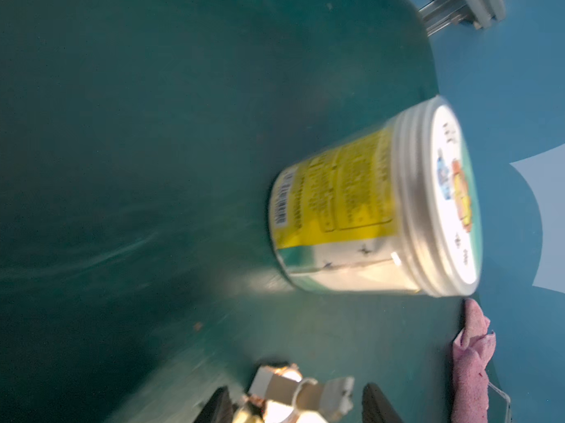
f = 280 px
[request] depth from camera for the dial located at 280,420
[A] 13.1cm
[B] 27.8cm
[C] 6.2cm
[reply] A
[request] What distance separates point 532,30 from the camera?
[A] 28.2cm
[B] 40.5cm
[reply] B
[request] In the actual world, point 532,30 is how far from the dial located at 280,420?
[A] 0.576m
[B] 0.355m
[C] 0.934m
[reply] A
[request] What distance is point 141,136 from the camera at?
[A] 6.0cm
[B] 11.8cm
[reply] B
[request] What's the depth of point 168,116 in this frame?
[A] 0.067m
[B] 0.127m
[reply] B
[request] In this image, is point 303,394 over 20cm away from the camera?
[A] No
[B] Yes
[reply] A
